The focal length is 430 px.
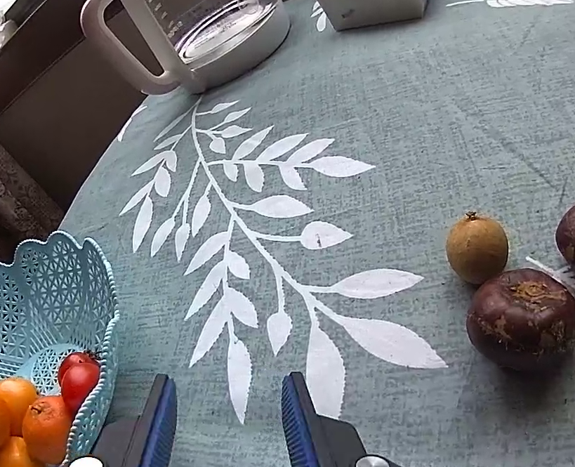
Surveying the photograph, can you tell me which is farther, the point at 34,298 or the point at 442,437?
the point at 34,298

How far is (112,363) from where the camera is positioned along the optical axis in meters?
0.186

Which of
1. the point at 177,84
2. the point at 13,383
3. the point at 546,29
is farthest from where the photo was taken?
the point at 177,84

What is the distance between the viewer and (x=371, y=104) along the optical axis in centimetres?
27.5

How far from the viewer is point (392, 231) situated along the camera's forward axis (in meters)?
0.207

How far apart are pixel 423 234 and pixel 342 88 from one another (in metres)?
0.148

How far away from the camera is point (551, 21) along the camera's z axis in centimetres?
24.2

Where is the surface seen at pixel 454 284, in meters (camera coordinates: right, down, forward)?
(0.071, 0.020, 0.173)

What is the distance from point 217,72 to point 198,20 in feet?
0.221

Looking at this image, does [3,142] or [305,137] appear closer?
[305,137]

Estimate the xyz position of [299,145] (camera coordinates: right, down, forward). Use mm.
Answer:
(9, -59, 286)

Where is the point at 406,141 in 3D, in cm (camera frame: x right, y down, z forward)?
(6.9, -5.4, 24.1)

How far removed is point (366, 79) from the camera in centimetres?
29.4

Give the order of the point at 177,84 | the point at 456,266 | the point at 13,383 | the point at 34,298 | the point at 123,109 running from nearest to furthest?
1. the point at 456,266
2. the point at 13,383
3. the point at 34,298
4. the point at 177,84
5. the point at 123,109

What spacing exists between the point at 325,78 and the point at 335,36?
0.283 feet

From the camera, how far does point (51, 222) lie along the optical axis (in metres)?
0.949

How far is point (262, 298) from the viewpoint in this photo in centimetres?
21.8

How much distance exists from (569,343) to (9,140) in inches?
44.21

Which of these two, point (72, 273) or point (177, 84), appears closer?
point (72, 273)

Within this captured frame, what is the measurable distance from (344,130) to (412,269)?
0.118m

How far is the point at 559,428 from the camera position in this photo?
0.117m

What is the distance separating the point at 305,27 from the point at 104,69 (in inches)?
19.18

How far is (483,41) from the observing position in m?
0.261
